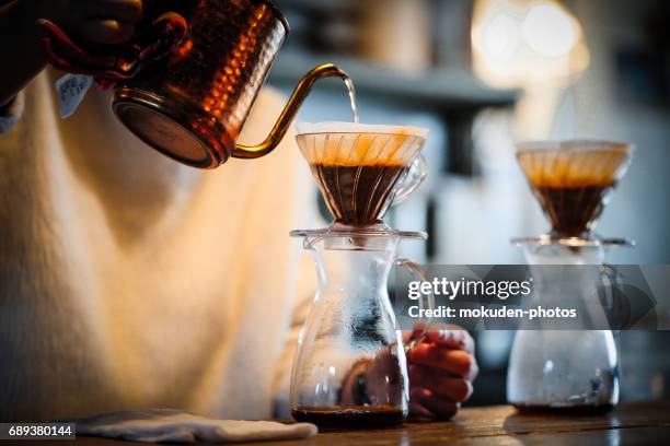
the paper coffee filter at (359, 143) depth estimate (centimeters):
118
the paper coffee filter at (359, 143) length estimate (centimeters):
11
